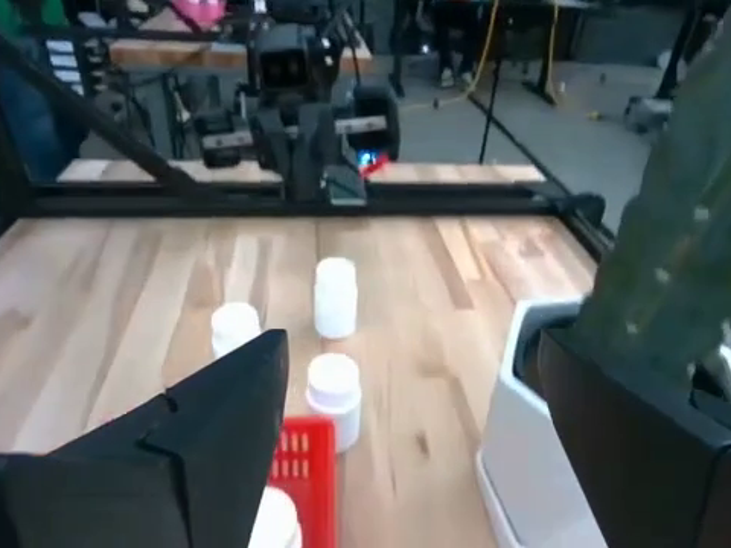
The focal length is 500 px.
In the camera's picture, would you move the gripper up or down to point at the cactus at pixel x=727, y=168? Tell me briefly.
Up from the camera's view.

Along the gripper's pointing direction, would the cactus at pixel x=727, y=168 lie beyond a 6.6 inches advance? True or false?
false

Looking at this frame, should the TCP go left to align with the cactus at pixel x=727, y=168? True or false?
false

